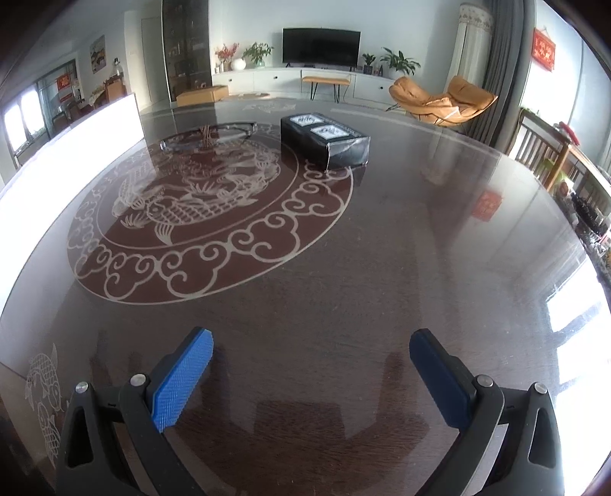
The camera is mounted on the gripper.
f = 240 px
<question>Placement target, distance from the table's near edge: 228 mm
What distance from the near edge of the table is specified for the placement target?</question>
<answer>The specified distance for the placement target is 228 mm.</answer>
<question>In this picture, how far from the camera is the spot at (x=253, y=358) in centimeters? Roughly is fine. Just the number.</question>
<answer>12</answer>
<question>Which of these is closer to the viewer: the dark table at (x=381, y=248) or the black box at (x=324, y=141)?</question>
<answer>dark table</answer>
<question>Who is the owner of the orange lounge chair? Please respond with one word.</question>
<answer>Unknown</answer>
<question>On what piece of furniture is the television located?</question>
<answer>The television is on the long white cabinet.</answer>
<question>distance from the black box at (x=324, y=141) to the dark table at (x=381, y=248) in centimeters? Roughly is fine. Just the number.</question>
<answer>12</answer>
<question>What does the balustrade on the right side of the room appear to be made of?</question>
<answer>It appears to be wood.</answer>
